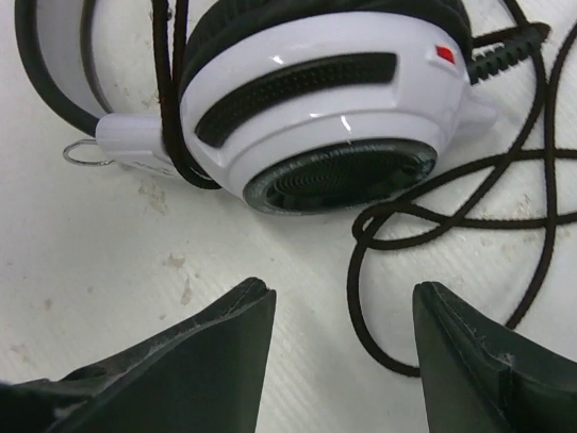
If y grows downward from the top of the photo, does the headset @ (329,99) have a smaller y than the black ear cup @ (264,3)? No
Reading the picture as a north-up map, is the headset @ (329,99) further south than the black ear cup @ (264,3)? Yes
